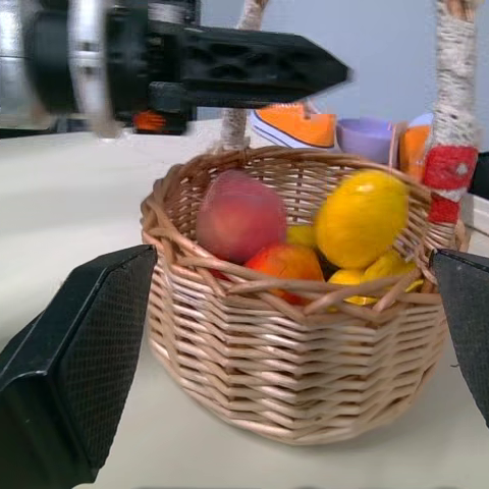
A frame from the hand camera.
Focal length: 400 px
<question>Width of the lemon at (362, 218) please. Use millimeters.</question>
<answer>Approx. 70 millimeters.</answer>
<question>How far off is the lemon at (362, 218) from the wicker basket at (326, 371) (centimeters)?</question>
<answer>Approx. 11.4 centimeters.</answer>
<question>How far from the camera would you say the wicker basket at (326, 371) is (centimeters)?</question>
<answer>Approx. 18.2 centimeters.</answer>
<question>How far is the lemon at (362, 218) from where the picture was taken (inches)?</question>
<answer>Approx. 10.3 inches.</answer>
